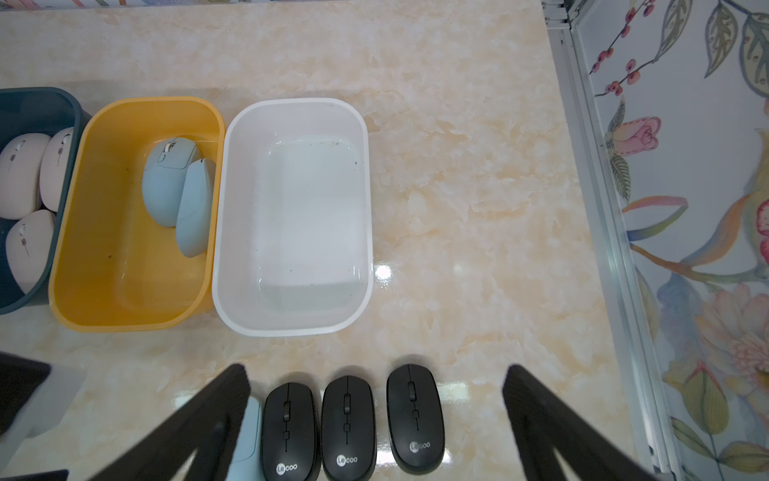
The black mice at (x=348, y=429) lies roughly 22.8 centimeters from the fingertips.
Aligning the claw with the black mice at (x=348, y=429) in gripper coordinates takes 2.9 centimeters left and 20.4 centimeters down.
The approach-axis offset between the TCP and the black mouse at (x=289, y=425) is 10.2 centimeters.
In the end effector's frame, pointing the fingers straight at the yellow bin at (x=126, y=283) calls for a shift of 31.0 centimeters left and 11.4 centimeters down.
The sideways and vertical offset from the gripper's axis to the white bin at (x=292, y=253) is 10.8 centimeters left and 8.7 centimeters down.
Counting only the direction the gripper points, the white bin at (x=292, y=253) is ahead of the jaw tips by 23.0 centimeters.
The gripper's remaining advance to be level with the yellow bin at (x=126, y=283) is 20.5 centimeters.
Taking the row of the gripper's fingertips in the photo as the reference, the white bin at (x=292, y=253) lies above it.
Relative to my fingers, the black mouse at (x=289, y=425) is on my left.
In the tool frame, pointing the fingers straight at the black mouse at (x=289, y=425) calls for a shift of 9.1 centimeters left and 20.4 centimeters down.
